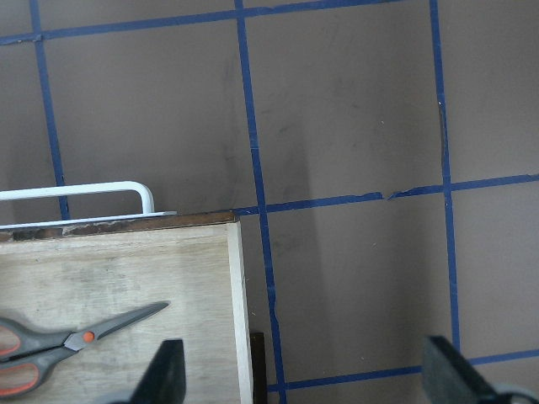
[request] Gripper needs to face the handle @ (x=23, y=374). What's the shift across and up/down?
[reply] left 9.6 inches, then down 4.7 inches
[request] Find the left/right offset of the scissors @ (x=30, y=353) relative to the tips of the gripper.
[reply] left 9.3 inches
[request] How far does the hand have to reach forward to get level with the handle @ (x=23, y=374)?
[reply] 7.5 inches
